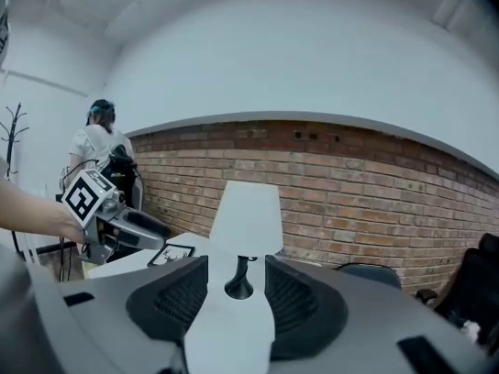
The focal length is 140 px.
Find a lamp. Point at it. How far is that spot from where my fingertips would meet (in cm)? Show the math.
Where the fingertips would meet: pixel (229, 251), depth ≈ 10.7 cm
Lamp: pixel (248, 221), depth ≈ 32.5 cm
Forward = object depth - fingertip depth = 32.5 - 10.7 = 21.8 cm
Right of the fingertips ≈ 3.1 cm
Down from the fingertips ≈ 3.0 cm
Total distance = √(forward² + right² + down²) = √(21.8² + 3.1² + 3.0²) = 22.2 cm
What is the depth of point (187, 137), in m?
0.857
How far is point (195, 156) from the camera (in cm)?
83.3
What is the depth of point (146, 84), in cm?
84.5
